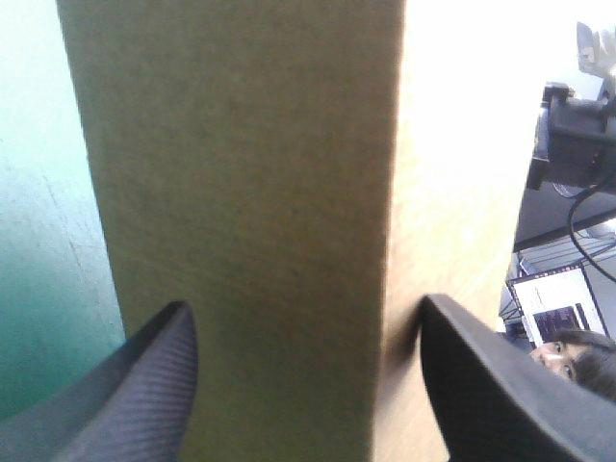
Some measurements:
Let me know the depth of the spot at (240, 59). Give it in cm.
10.0 cm
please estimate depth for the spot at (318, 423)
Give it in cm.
12.1 cm
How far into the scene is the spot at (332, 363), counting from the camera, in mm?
111 mm
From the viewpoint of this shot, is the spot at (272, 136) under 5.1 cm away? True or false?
False
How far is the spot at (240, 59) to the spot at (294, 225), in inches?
1.5 in
